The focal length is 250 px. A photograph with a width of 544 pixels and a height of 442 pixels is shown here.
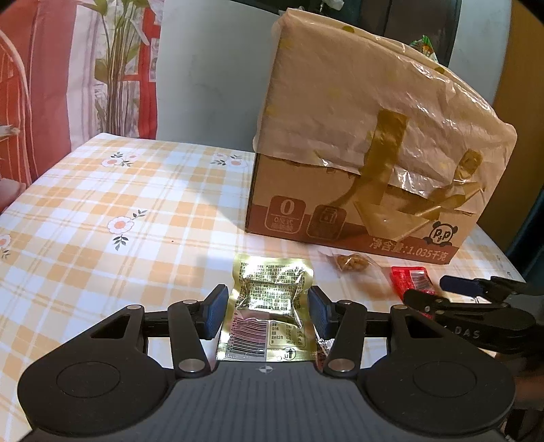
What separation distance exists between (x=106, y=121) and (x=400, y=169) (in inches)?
24.22

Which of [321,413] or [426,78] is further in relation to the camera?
[426,78]

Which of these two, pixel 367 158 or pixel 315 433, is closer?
pixel 315 433

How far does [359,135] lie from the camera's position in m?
0.197

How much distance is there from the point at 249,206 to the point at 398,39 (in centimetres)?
160.9

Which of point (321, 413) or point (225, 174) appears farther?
point (225, 174)

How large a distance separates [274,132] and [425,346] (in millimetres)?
189

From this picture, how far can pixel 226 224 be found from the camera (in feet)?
0.901

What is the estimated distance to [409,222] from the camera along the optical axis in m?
0.204

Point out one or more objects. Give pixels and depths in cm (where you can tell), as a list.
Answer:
- red packet (411, 281): 24.9 cm
- clear-wrapped brown snack (352, 264)
- table (119, 204): 26.4 cm
- gold snack packet (269, 306): 14.3 cm
- cardboard box (357, 218)

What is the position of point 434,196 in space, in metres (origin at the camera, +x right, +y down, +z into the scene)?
(0.172, -0.034, 0.218)

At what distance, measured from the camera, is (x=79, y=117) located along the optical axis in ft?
1.259

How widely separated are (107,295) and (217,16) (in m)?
1.246

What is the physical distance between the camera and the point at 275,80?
0.176 meters

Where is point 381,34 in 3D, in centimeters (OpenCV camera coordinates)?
(72.3, -122.2, 111.4)

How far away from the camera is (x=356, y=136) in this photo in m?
0.198

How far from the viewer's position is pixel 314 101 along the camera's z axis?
0.184 m

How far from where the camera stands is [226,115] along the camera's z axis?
1259 millimetres
